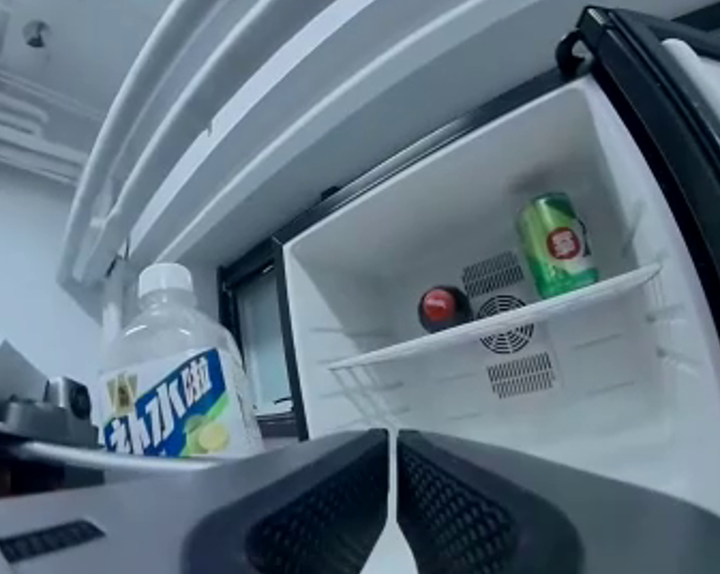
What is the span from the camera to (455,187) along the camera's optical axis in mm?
322

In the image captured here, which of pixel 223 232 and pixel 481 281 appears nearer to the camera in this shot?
pixel 481 281

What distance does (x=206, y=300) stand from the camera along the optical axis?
5.572 feet

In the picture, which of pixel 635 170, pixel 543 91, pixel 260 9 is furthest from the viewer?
pixel 260 9

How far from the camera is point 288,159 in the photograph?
109.3 cm

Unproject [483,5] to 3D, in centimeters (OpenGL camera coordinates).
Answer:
(32.1, 78.4, -67.4)

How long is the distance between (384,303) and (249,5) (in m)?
0.988

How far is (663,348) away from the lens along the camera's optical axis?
0.239 metres

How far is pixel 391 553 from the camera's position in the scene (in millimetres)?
312

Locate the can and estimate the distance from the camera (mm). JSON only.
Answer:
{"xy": [558, 243], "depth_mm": 274}

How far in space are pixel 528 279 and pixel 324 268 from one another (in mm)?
274

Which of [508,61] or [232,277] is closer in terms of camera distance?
[508,61]

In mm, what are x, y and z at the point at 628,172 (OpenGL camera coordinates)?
(195, 84, -181)

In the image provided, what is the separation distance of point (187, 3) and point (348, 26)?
1.542 ft

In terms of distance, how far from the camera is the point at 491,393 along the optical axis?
1.358ft

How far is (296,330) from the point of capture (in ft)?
1.231

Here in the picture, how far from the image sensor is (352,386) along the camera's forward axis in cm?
40.3

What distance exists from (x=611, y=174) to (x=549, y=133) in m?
0.068
